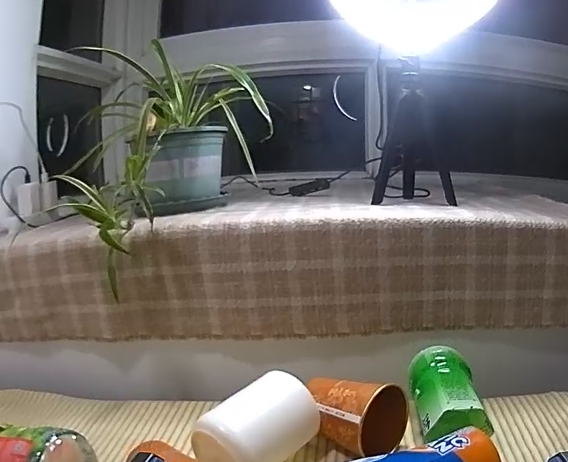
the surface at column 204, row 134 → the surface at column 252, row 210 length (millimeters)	146
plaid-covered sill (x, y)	column 294, row 273
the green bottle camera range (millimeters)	345
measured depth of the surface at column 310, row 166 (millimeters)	1251
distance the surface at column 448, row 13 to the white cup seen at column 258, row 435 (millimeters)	516
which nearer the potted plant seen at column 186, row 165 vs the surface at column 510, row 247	surface at column 510, row 247
